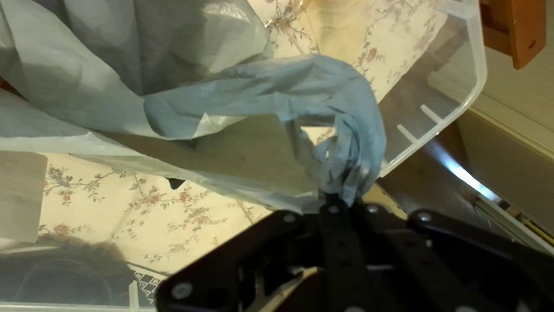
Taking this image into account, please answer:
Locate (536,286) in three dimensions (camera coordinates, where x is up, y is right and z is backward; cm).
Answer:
(-3.6, 7.2, -8.9)

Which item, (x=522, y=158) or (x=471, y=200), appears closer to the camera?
(x=522, y=158)

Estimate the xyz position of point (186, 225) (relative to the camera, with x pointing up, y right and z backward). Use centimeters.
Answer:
(-13.1, -18.1, -62.1)

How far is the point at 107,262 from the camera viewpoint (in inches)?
22.39

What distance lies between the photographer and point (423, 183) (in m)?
2.707

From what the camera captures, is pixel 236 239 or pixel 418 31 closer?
pixel 236 239

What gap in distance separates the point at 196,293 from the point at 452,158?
298.1 cm

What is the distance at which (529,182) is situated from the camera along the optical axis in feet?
5.884

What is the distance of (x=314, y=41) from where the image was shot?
1.624 ft

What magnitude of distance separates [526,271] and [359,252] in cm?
4.8

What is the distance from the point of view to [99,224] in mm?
531

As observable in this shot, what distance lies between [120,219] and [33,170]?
0.264 meters

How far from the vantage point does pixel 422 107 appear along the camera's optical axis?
1.066 ft

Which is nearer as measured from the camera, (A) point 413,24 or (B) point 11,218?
(B) point 11,218

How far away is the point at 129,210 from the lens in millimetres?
543

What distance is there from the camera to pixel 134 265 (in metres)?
0.624

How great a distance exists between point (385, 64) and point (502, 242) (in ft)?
1.820
